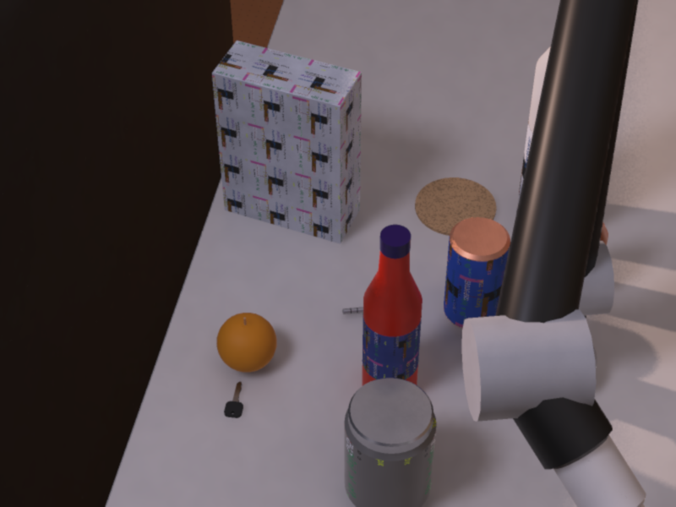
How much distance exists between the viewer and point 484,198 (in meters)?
1.614

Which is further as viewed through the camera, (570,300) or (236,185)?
(236,185)

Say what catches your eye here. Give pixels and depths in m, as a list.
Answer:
- bottle (392, 313): 1.295 m
- can (475, 269): 1.394 m

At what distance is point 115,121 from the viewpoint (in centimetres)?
200.5

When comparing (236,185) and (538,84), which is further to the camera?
(236,185)

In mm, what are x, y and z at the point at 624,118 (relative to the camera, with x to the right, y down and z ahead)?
(381, -179, 1725)

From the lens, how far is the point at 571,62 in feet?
3.218

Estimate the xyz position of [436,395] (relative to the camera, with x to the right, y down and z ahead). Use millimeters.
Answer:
(107, 153, 1409)

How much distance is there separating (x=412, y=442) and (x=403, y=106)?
2.121 feet

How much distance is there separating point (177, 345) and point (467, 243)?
34.5cm

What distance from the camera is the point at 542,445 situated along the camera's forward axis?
92.2 centimetres

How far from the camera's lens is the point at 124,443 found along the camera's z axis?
2292 mm

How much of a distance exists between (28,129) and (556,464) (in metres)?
0.965

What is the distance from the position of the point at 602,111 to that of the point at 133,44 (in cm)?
121.4

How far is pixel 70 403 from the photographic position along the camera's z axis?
1.962 meters

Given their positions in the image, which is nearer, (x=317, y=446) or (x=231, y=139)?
(x=317, y=446)

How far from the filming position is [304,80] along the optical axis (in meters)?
1.440

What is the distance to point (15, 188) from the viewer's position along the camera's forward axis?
5.366 ft
